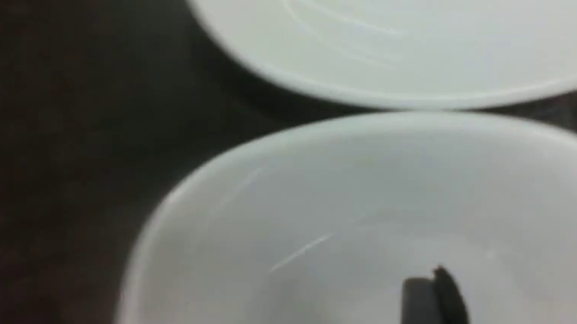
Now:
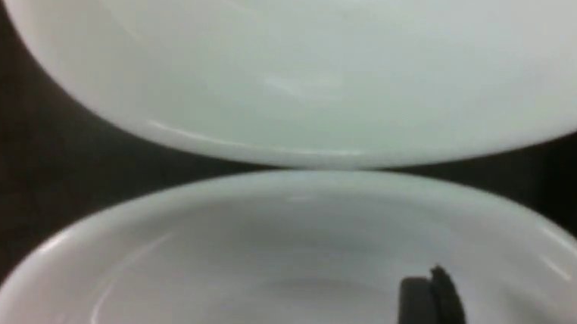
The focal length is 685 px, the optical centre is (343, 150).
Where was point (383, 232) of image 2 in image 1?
[457, 164]
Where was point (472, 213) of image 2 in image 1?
[532, 139]
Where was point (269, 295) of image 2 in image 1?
[356, 230]
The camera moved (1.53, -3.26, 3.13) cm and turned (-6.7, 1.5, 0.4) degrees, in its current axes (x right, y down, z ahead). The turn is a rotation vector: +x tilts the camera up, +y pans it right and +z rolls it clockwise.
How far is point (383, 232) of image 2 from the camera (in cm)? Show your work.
In image 1: (457, 164)
Lens distortion: small
Without the rotation = (457, 164) rotated by (6.7, -1.5, -0.4) degrees = (439, 83)
Disparity in y = 83 - 232 = -149 px
Pixels from centre = 83 - 150 = -67 px
Depth = (focal length × move down - pixels from centre × move ahead) / disparity = (685 × (-3.26) - (-67) × 3.13) / (-149) = (-2233.1 - (-209.71)) / (-149) = -2023.39 / (-149) = 13.6 cm
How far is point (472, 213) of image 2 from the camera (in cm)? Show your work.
In image 1: (532, 139)
Lens distortion: small
Without the rotation = (532, 139) rotated by (6.7, -1.5, -0.4) degrees = (514, 57)
Disparity in y = 57 - 213 = -156 px
Pixels from centre = 57 - 150 = -93 px
Depth = (focal length × move down - pixels from centre × move ahead) / disparity = (685 × (-3.26) - (-93) × 3.13) / (-156) = (-2233.1 - (-291.09)) / (-156) = -1942.01 / (-156) = 12.4 cm
